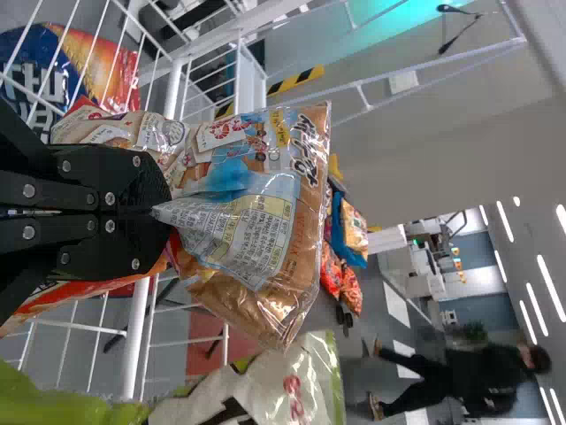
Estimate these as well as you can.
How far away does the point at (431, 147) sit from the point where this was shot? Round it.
Approximately 5 feet
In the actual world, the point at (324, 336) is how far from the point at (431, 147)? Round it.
Approximately 5 feet
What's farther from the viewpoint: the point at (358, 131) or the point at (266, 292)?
The point at (358, 131)
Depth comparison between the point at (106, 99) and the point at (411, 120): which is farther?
The point at (411, 120)
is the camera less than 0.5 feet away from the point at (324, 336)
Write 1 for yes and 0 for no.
0
